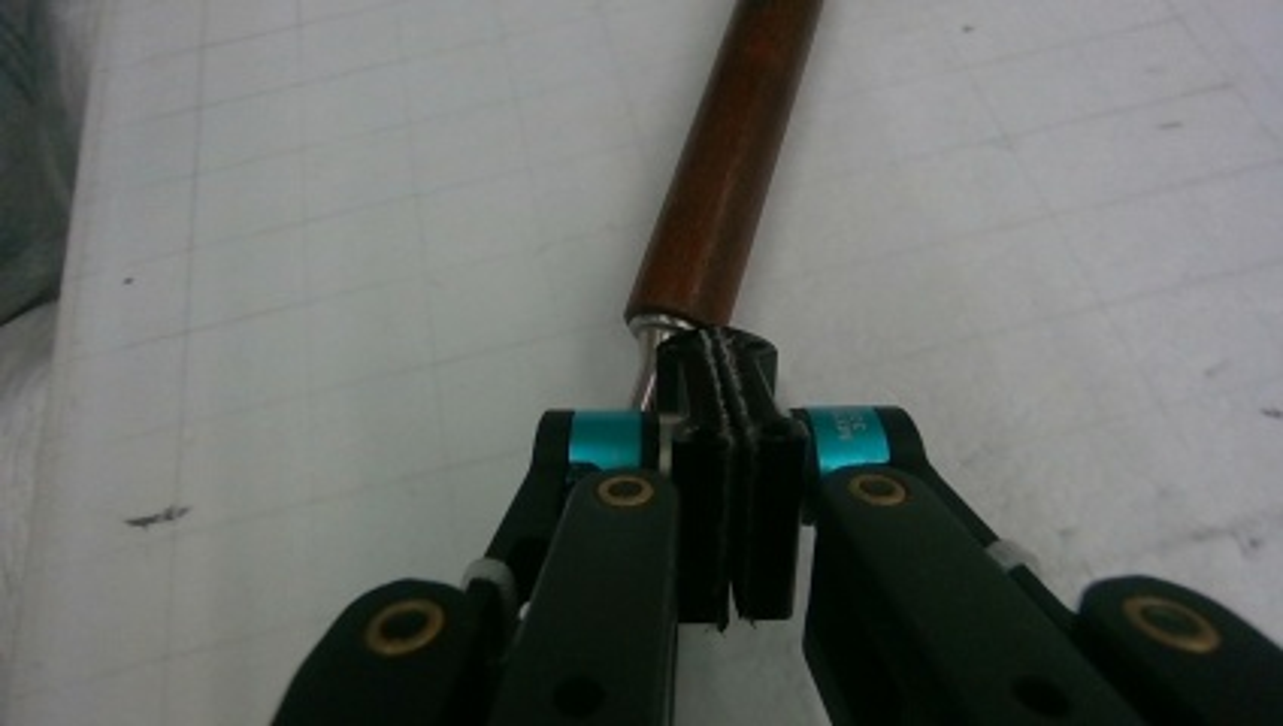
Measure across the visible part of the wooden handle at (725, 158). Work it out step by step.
Actual size ≈ 1.4 cm
Edge pixels: (684, 146), (771, 172)
Size in the image = sqrt((771 - 684)^2 + (172 - 146)^2) = 91 px
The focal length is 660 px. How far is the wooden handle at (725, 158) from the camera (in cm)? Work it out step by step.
Distance from the camera = focal length * actual size / size in the image = 660 * 1.4 / 91 = 10.2 cm
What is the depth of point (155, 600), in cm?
10.8
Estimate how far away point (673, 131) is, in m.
0.138
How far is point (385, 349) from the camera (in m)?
0.122
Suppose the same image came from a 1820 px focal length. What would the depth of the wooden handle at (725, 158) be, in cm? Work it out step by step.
Distance from the camera = focal length * actual size / size in the image = 1820 * 1.4 / 91 = 28.0 cm
